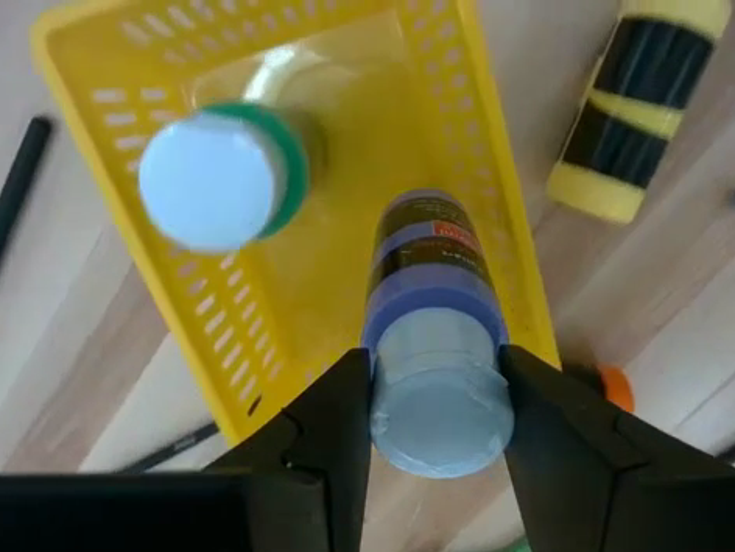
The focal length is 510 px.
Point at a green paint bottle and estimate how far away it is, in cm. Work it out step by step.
Location: (223, 173)
Opposite edges: (196, 112), (251, 239)
Span in the image = √((251 - 196)² + (239 - 112)²) = 138 px
True span ≈ 2.6 cm
Depth = focal length · true span / span in the image = 510 · 2.6 / 138 = 9.6 cm
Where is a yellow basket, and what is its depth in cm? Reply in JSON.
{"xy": [123, 201], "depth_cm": 14.2}
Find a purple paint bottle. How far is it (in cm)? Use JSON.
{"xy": [425, 289], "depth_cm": 10.6}
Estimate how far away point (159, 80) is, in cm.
17.2
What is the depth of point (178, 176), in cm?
9.8
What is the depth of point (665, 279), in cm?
21.7
